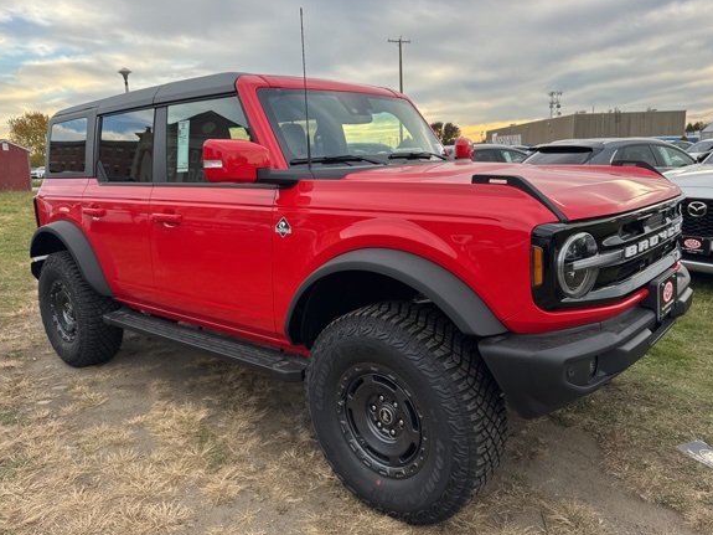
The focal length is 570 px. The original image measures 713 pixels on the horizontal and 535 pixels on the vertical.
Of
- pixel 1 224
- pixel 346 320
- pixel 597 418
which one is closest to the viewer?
pixel 346 320

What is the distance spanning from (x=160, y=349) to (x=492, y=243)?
3.51 meters

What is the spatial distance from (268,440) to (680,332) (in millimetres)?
3491

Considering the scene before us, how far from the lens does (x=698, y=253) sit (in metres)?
5.32

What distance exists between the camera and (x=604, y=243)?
223 cm

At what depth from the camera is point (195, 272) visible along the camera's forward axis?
327 cm

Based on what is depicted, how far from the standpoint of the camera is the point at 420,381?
7.32 feet

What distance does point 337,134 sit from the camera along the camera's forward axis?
3193mm

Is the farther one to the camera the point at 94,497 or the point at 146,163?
the point at 146,163

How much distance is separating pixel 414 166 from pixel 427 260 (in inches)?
37.0

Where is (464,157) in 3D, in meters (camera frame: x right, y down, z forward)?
(0.77, -0.79, 4.05)

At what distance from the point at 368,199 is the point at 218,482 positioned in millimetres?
1540

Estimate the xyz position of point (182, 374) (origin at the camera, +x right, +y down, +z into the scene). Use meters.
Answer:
(-1.27, 0.78, 4.19)

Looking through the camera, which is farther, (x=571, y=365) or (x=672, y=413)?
(x=672, y=413)

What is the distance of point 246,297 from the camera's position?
3.01m

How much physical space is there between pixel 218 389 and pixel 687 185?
4.74 metres

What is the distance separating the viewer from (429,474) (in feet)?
7.55

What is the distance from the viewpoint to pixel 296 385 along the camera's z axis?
394 centimetres

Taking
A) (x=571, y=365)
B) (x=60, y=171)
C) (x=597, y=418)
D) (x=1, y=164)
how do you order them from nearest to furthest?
(x=571, y=365)
(x=597, y=418)
(x=60, y=171)
(x=1, y=164)

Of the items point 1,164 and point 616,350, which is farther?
point 1,164

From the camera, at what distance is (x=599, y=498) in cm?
259

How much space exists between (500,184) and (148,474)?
2173 millimetres

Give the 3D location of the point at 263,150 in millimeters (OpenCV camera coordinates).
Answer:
(-441, -553, 2696)
